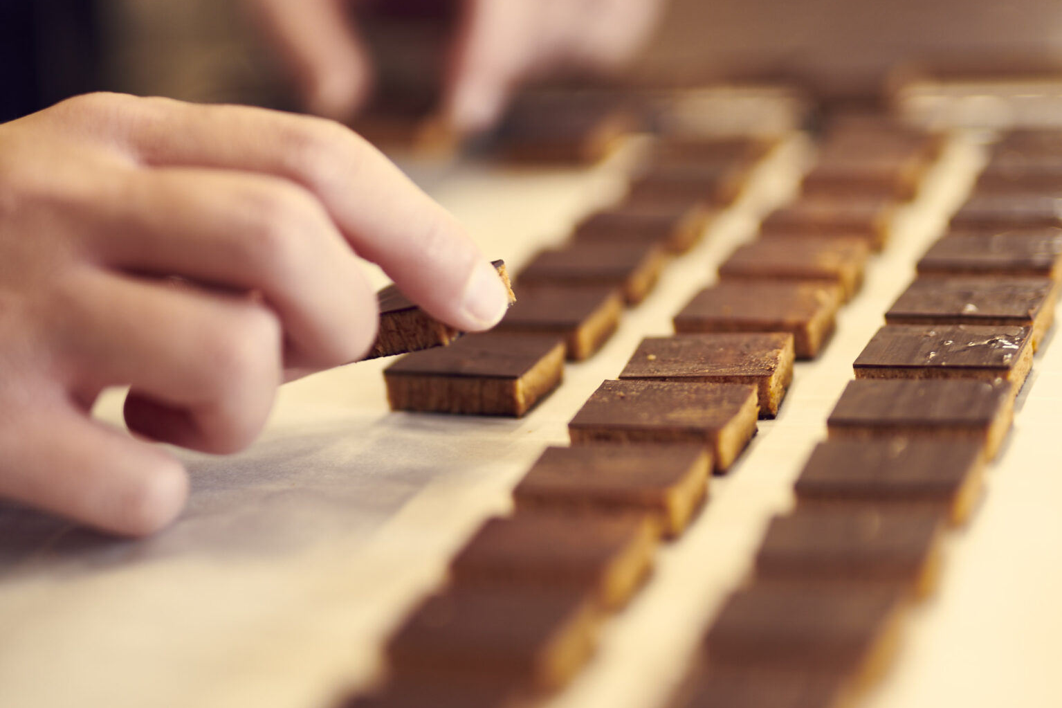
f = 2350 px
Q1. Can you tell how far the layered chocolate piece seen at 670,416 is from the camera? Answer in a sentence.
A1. From the lens, the layered chocolate piece seen at 670,416 is about 0.401 m away.

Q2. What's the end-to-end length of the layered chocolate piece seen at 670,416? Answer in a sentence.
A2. The true length of the layered chocolate piece seen at 670,416, not its pixel size, is 0.031 m.

